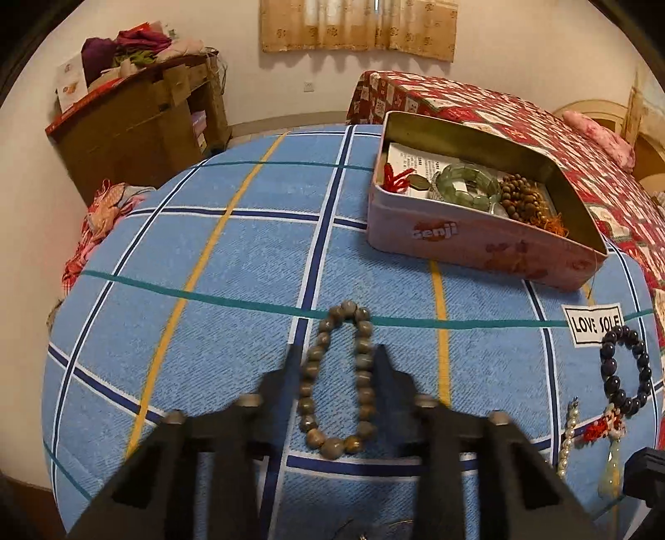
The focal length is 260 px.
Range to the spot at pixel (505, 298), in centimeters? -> 14.4
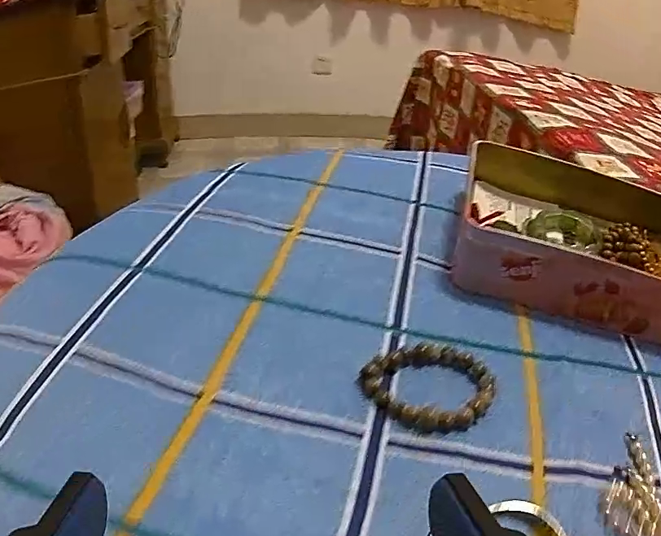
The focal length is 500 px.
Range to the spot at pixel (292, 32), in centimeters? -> 203.1
